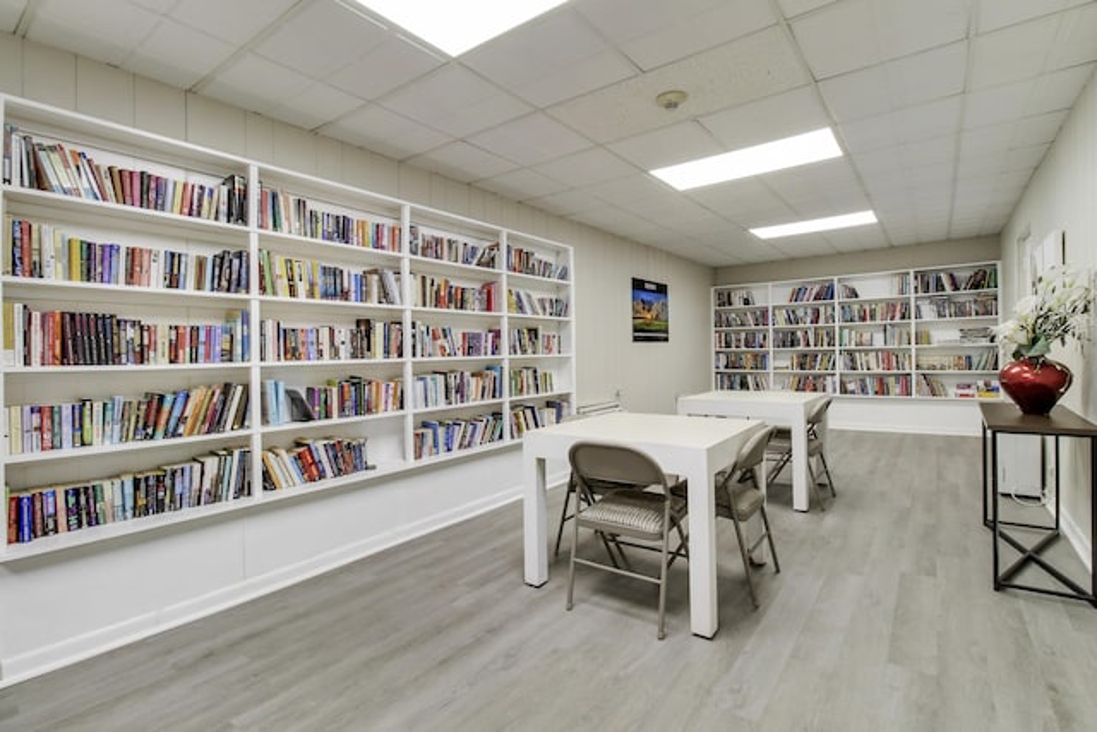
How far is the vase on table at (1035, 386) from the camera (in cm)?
265.8
